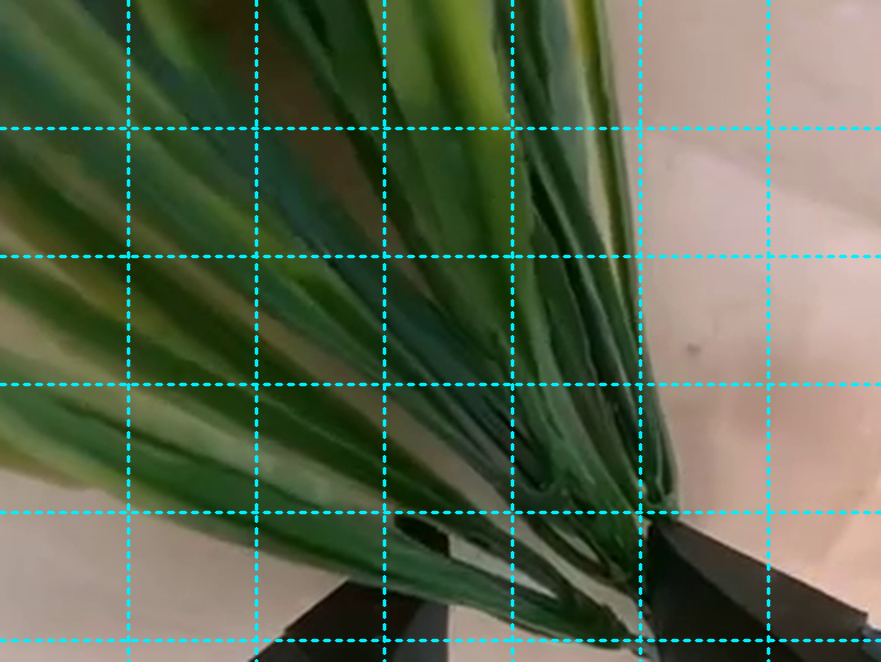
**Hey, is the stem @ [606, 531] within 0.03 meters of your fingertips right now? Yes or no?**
yes

